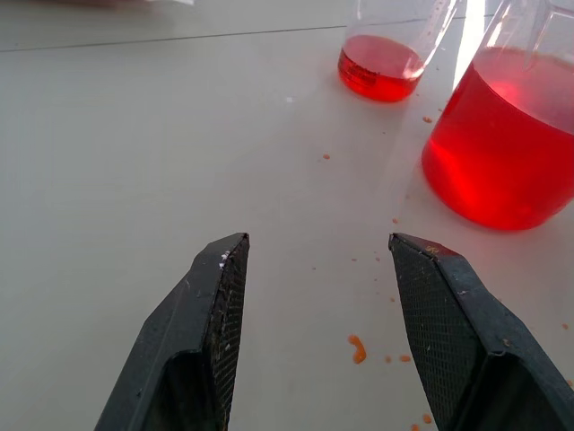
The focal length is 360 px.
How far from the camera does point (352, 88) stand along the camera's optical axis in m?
0.269

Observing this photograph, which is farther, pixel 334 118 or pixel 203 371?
pixel 334 118

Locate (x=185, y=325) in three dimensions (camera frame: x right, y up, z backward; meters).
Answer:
(-0.018, -0.019, -0.063)

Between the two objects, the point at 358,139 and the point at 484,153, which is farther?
the point at 358,139

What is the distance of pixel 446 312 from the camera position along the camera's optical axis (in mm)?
70

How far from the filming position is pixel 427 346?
0.078 metres

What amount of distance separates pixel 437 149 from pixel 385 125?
0.063m

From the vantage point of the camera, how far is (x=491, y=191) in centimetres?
18.6

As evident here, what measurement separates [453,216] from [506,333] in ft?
0.535

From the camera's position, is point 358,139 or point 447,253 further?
point 358,139

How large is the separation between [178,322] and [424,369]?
55mm

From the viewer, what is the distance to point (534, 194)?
179 millimetres

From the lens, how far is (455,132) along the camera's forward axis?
0.189 meters

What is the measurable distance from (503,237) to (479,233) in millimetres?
15

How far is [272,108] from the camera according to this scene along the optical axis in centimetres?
24.9

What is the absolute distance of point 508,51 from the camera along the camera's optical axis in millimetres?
168

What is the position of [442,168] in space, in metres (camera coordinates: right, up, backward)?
(0.088, 0.028, -0.200)

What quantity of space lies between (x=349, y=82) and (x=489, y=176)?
0.428ft

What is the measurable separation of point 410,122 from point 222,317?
24.1cm

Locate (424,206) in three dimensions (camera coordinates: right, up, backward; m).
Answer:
(0.083, 0.007, -0.212)

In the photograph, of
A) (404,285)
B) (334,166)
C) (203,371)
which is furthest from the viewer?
(334,166)

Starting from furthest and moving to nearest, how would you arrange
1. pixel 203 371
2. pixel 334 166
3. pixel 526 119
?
pixel 334 166, pixel 526 119, pixel 203 371

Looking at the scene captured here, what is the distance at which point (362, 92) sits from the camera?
26.7 centimetres
